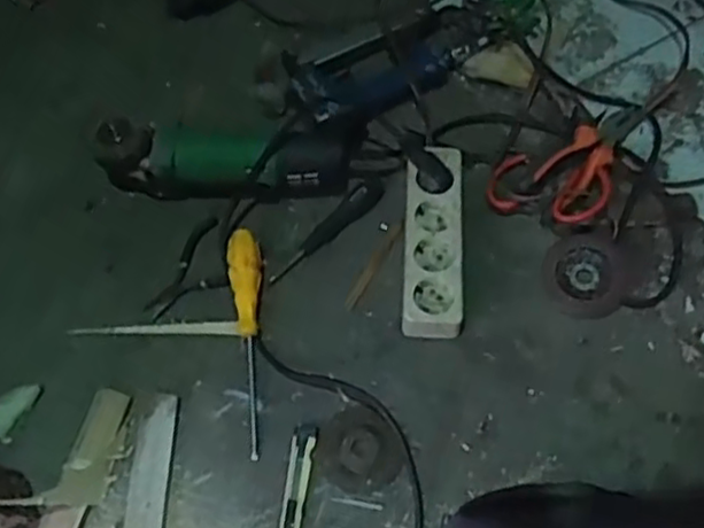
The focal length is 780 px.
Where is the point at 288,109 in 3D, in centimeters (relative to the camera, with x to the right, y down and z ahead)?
(-6.9, -17.0, 86.1)

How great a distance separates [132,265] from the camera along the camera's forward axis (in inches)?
31.41

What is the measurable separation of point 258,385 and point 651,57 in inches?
23.51

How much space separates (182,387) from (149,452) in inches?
2.69

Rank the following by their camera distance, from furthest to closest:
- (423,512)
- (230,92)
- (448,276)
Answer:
(230,92), (448,276), (423,512)

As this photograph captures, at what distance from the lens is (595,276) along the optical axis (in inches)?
30.83

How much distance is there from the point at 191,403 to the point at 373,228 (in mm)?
252

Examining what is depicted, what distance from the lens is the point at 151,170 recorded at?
784 mm

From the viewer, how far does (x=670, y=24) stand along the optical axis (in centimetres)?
93.1

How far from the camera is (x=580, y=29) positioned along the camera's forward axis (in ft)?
3.048

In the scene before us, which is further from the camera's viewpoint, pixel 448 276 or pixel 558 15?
pixel 558 15

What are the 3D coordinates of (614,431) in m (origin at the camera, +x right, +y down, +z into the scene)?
(0.241, 0.153, 0.710)

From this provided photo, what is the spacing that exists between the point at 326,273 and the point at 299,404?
137 mm

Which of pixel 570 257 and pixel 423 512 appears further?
pixel 570 257

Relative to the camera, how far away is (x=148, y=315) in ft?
2.546

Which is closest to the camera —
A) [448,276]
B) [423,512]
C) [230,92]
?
[423,512]

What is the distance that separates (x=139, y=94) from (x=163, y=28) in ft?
0.297

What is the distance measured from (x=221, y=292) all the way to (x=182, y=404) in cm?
11.6

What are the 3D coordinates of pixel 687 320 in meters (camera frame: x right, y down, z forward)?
(0.328, 0.056, 0.757)

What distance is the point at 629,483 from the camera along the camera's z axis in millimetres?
681

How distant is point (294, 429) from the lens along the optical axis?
0.713m

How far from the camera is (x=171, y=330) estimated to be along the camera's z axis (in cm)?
77.0
